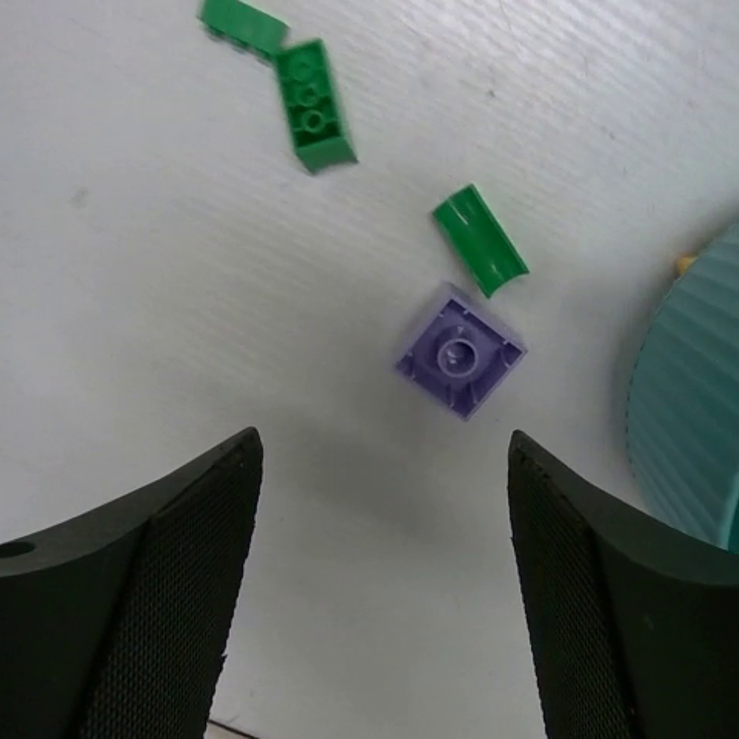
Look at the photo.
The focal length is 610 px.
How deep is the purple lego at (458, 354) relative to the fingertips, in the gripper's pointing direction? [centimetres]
4.8 centimeters in the pointing direction.
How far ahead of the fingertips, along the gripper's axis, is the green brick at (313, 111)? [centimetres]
8.9 centimeters in the pointing direction.
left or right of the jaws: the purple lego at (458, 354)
The purple lego at (458, 354)? right.
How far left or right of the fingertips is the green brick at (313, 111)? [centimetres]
I'd say 2.2 centimeters left.
